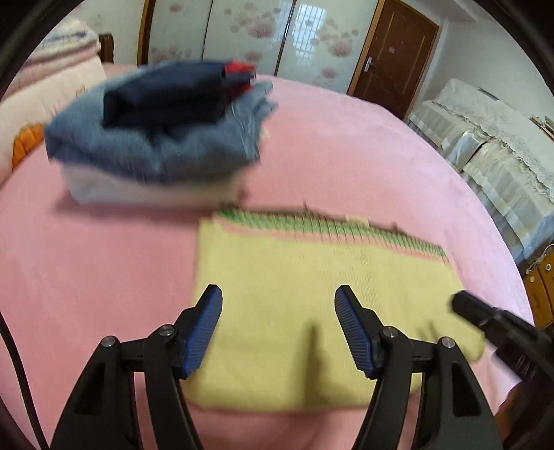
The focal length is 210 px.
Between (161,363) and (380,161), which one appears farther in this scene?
(380,161)

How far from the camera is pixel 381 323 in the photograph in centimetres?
7.9

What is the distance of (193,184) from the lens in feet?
0.65

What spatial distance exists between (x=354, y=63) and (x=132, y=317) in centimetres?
219.4

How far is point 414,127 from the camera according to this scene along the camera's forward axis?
139.8 cm

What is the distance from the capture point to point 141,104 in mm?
143

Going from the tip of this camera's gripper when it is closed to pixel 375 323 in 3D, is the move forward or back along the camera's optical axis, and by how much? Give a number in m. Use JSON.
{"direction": "back", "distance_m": 0.052}

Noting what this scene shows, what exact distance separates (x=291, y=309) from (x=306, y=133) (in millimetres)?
406

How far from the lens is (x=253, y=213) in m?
0.21

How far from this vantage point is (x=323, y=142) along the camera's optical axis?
423mm

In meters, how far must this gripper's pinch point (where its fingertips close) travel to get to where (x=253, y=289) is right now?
0.04

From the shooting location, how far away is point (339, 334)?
0.504 ft

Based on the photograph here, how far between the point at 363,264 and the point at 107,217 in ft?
0.96

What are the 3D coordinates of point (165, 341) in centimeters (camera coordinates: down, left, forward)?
(4.0, 4.2, 6.5)

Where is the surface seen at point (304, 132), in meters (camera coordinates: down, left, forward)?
(-0.231, -0.064, 0.441)

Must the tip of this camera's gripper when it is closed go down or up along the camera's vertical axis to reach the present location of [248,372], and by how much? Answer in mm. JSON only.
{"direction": "down", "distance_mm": 60}

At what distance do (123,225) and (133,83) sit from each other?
6.07 inches

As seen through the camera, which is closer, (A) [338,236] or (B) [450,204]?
(A) [338,236]

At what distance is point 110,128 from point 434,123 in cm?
192.7

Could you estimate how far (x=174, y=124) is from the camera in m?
0.17

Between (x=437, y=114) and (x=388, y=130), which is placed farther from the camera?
(x=437, y=114)

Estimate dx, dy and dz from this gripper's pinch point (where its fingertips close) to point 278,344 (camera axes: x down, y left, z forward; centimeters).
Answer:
(4.6, -0.2, 1.0)

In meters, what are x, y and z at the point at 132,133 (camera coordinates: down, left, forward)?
(-0.098, 0.139, 0.155)

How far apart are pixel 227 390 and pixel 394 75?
3.08m

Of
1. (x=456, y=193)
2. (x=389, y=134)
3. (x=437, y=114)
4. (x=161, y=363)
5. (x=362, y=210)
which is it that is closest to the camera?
(x=161, y=363)

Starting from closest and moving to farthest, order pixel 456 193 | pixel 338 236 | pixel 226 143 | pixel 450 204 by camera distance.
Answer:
pixel 226 143, pixel 338 236, pixel 450 204, pixel 456 193

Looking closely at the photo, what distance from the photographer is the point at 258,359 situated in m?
0.13
